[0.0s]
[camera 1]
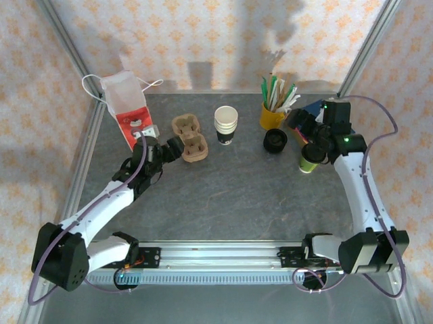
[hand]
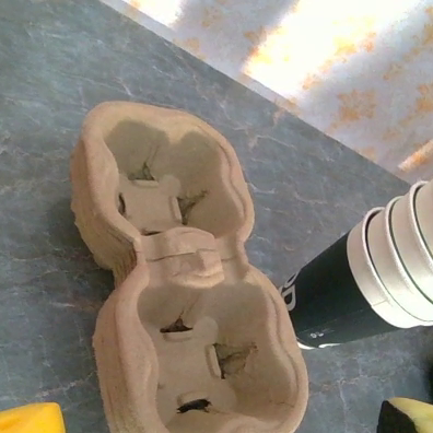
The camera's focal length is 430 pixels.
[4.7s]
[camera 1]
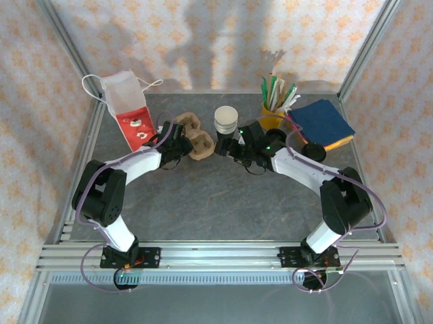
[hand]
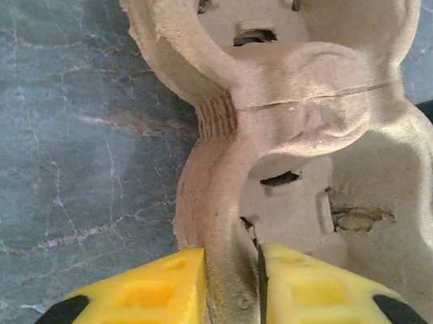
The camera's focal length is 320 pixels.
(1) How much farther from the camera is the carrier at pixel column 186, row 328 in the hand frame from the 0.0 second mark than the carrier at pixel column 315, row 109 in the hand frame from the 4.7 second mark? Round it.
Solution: 17 cm
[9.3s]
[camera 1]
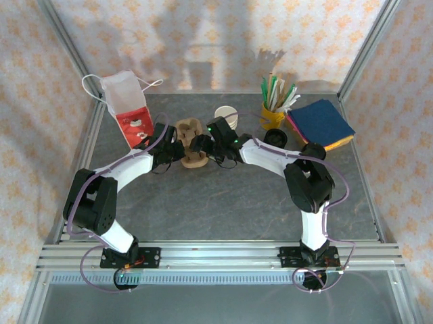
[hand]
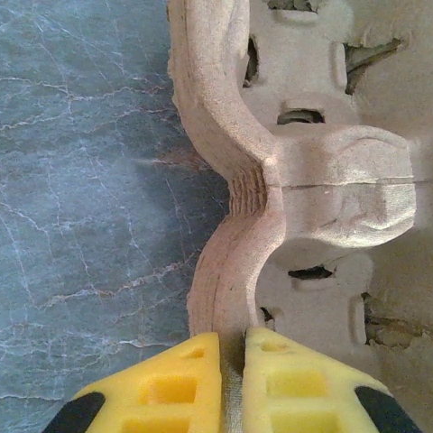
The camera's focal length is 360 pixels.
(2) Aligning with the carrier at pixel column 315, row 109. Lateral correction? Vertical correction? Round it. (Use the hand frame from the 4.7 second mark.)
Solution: right by 2 cm; up by 4 cm
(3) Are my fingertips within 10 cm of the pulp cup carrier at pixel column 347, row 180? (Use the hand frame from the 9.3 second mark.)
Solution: yes
